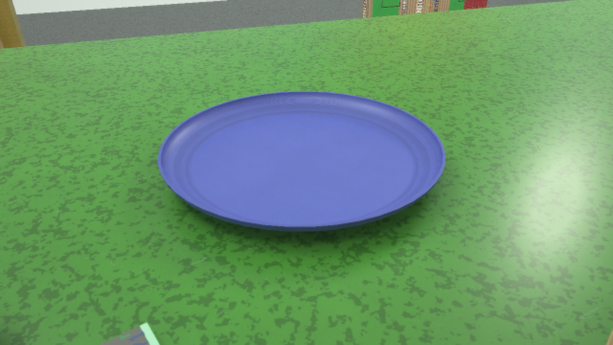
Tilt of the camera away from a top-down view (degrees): 59°
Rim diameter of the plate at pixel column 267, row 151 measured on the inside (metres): 0.156 meters
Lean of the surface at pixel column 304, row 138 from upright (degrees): 90°
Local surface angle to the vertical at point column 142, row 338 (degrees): 90°
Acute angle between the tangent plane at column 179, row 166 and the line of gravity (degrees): 65°
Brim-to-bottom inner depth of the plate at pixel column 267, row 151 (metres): 0.011 meters
